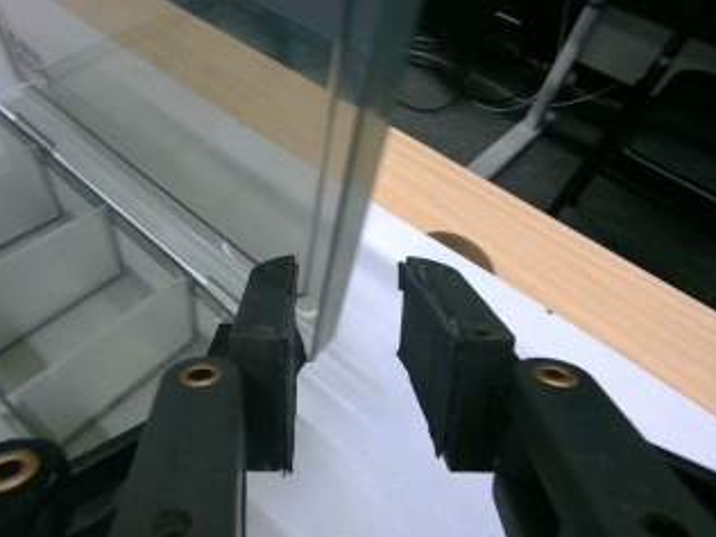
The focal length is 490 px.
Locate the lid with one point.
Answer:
(205,123)

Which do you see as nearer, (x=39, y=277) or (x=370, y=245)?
(x=39, y=277)

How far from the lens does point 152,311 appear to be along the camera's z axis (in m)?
0.161

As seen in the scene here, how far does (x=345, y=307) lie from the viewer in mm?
225

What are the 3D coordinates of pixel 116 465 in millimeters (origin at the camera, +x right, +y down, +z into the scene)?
(-32, 26, 63)

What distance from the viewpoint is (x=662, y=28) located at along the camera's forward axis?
4.279 feet

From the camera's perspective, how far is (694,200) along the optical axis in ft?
2.784

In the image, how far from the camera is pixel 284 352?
74 millimetres

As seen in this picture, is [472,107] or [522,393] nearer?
[522,393]

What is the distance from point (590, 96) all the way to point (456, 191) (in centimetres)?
152.0

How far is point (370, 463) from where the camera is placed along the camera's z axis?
0.183m

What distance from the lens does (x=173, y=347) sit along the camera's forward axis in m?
0.186

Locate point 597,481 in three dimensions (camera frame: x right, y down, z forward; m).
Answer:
(0.024, 0.022, 0.052)

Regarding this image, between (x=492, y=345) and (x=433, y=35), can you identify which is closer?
(x=492, y=345)

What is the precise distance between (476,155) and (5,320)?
1.466 metres

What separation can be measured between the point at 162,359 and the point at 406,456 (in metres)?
0.100

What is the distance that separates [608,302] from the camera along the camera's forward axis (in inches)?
11.65

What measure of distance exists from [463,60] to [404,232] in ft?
5.411
